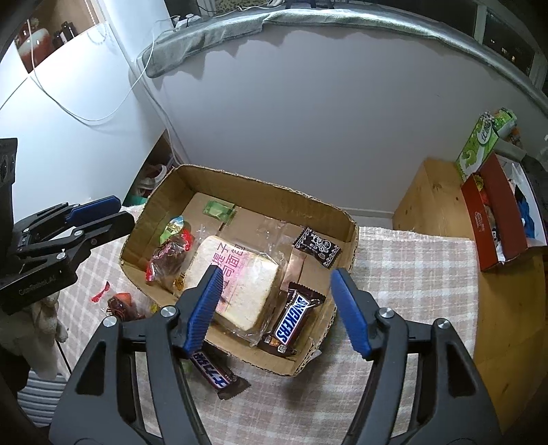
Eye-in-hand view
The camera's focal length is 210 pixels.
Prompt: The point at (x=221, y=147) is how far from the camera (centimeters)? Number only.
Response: 76.1

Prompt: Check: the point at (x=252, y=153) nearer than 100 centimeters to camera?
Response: yes

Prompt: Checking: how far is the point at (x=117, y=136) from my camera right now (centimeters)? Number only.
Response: 47.8

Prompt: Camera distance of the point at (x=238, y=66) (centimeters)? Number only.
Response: 45.9

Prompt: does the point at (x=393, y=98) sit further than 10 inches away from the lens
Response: yes

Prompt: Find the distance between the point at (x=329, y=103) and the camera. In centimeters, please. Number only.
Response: 52.2

